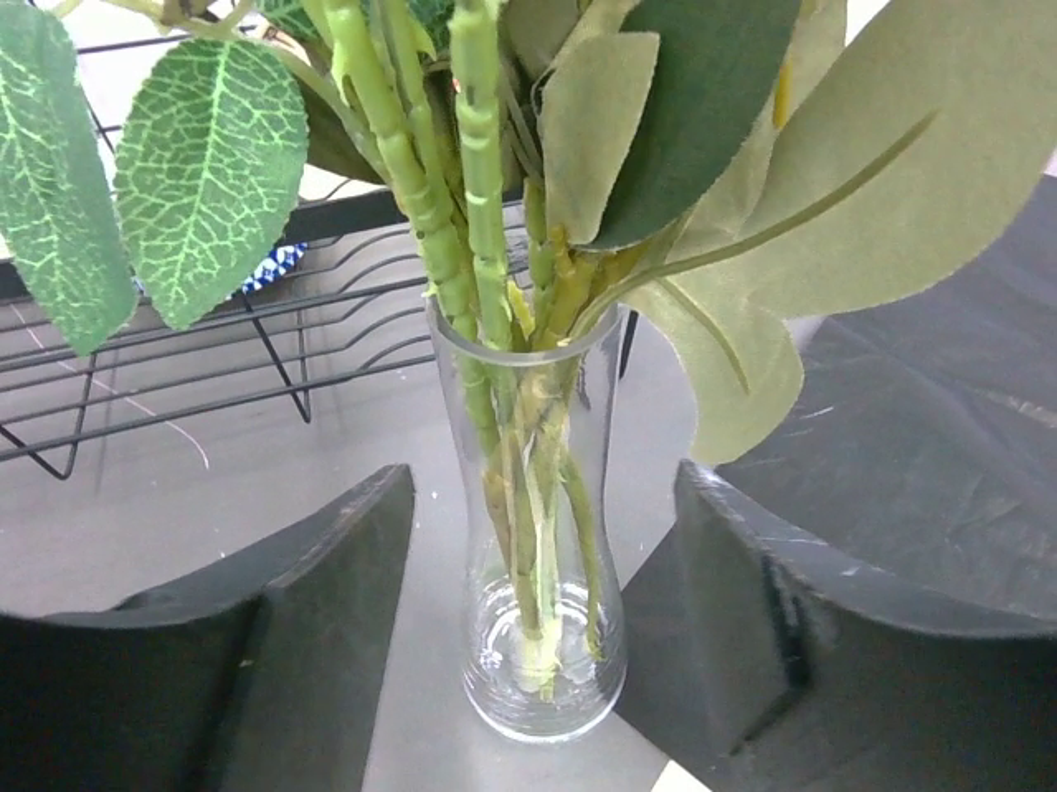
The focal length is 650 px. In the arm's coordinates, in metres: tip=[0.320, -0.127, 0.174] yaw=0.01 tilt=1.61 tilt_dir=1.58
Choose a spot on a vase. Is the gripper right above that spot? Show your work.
Vase: at (530, 413)
Where the gripper would land: (541, 479)
Error right in the image ≈ -0.001 m
Error up in the image ≈ -0.006 m (as if seen from straight overhead; perspective puts the point's pixel above the landing spot)
Image right, in the arm's axes = (cos(yaw), sin(yaw)) = (cos(0.01), sin(0.01)) = (1.000, 0.010)
Image up, in the arm's axes = (-sin(yaw), cos(yaw)) = (-0.010, 1.000)
Move = error right × image right + error up × image up = -0.001 × (1.000, 0.010) + (-0.006) × (-0.010, 1.000) = (-0.001, -0.006) m
New position = tip + move = (0.320, -0.127) + (-0.001, -0.006) = (0.319, -0.133) m
Length of the move = √((-0.001)² + (-0.006)²) = 0.006 m
Lined up (within 0.02 m)? 0.006 < 0.02, so yes
